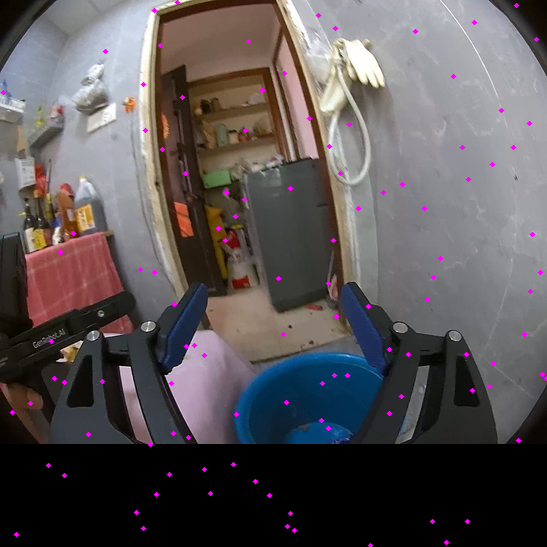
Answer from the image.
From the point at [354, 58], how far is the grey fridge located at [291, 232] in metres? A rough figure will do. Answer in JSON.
{"result_m": 0.90}
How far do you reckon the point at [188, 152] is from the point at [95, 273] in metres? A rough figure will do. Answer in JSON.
{"result_m": 1.20}
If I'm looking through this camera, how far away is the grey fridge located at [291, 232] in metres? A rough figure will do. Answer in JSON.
{"result_m": 1.16}
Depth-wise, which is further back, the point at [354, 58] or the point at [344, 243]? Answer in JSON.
{"result": "point at [344, 243]"}
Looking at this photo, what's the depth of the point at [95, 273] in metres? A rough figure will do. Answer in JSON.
{"result_m": 0.52}
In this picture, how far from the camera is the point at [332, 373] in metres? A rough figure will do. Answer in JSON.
{"result_m": 0.34}
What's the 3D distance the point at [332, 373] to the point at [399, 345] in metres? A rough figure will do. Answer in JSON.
{"result_m": 0.38}
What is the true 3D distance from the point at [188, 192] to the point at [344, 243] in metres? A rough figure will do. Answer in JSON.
{"result_m": 1.18}
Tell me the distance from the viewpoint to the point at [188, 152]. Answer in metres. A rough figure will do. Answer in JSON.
{"result_m": 1.46}
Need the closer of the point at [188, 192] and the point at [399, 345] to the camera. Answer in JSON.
{"result": "point at [399, 345]"}
